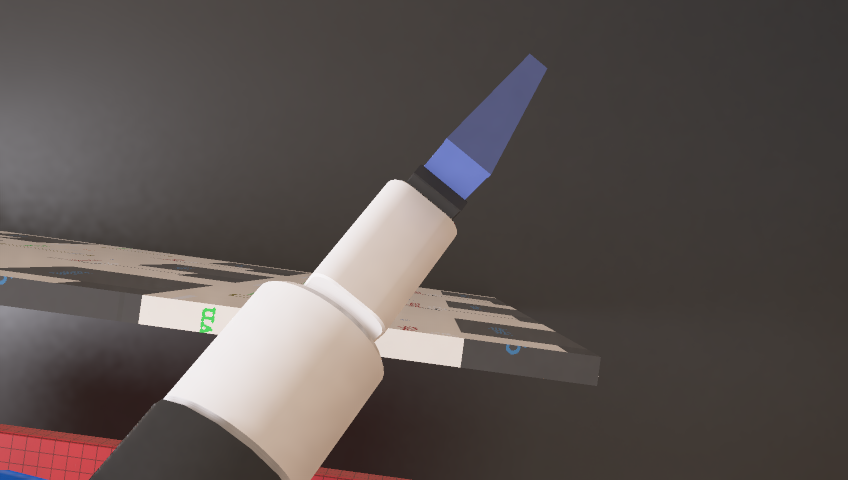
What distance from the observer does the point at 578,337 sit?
1590mm

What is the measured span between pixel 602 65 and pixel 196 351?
0.853m

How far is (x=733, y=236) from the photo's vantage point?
1.593m

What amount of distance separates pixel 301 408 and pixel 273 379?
14 mm

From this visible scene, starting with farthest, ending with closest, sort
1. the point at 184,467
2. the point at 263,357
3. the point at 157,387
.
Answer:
the point at 157,387
the point at 263,357
the point at 184,467

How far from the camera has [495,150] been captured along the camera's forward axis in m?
0.356

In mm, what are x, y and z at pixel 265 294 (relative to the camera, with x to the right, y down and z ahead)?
(-60, 21, 352)

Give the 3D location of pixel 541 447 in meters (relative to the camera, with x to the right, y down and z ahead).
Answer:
(0.201, 0.354, 1.586)

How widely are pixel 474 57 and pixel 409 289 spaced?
51.00 inches

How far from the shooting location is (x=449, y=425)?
62.48 inches

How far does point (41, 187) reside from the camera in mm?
1595

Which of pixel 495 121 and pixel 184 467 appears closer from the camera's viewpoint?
pixel 184 467

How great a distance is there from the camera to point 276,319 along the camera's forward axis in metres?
0.340

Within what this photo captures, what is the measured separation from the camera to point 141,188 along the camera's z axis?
1.595 meters

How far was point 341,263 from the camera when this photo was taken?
1.122 feet

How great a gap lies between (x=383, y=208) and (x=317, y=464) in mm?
99

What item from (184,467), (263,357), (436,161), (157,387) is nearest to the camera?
(184,467)

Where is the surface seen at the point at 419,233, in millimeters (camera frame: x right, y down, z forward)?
(-2, -3, 358)

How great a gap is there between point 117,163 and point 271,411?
4.506ft

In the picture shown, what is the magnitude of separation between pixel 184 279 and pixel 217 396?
586 mm

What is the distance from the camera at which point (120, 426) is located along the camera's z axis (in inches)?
62.48

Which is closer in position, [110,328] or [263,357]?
[263,357]
